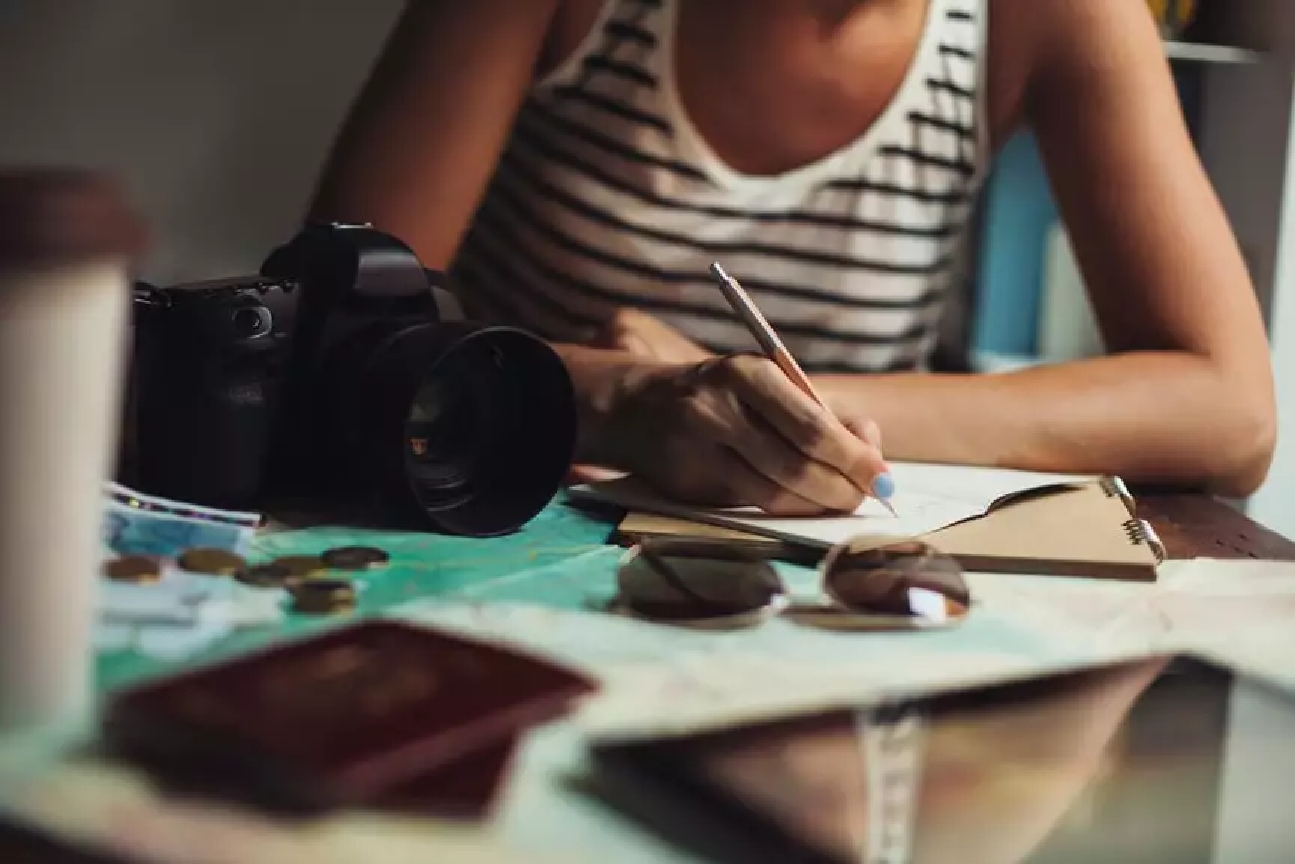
Depth to the spiral notebook, please. In cm, please. Tell me briefly.
Its depth is about 82.1 cm.
is the open notebook page closer than 140 cm to the camera
Yes.
For this image, is the dslr camera less than 200 cm away from the camera?
Yes.
Can you tell how far the passport cover at column 346, row 720 is from the camera, in cm? Tell me briefly.
The passport cover at column 346, row 720 sits about 59.9 cm away.
what is distance between the passport cover at column 346, row 720 and the spot at pixel column 713, row 497
In cm, please. Tell me briefly.
Somewhere around 28.3 cm.
Need depth of the spot at pixel column 622, row 400 from the camera. In cm, please. Tell me briefly.
That's 89.8 cm.
When you look at this picture and think about how far things are from the camera, which would you say is nearer, the spot at pixel column 77, row 426 or the sunglasses? Tell me briefly.
the spot at pixel column 77, row 426
